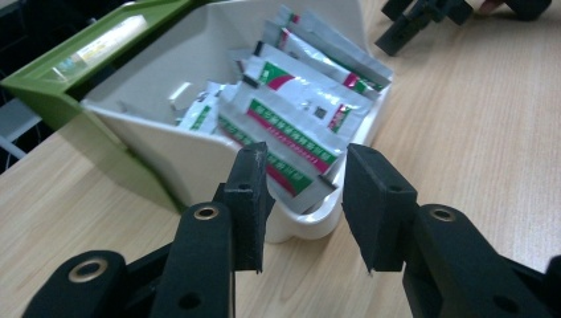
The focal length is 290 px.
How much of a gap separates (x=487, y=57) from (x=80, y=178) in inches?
17.76

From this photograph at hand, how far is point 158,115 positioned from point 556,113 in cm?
29.1

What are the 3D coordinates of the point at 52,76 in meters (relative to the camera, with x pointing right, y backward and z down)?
(-0.165, -0.206, -0.060)

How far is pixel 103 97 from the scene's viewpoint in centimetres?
18.3

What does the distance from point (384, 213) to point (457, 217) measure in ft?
0.054

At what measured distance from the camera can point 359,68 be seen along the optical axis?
18.2cm

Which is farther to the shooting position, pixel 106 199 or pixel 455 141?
pixel 106 199

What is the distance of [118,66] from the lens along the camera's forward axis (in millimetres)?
187

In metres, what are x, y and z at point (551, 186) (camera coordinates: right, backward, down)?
(0.163, -0.172, 0.016)

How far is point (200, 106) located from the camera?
229 millimetres

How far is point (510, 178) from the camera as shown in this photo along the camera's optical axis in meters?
0.183

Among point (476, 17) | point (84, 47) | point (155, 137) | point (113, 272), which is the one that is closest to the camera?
point (113, 272)

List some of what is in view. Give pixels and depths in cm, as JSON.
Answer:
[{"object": "white box", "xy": [164, 155], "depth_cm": 16.4}, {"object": "sachets", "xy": [291, 125], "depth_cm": 15.6}]

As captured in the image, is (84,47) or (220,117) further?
(84,47)

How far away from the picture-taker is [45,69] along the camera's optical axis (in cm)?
22.8

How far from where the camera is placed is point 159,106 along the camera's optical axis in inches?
8.63

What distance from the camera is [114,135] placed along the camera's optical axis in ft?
0.568

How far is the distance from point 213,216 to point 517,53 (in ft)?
1.025
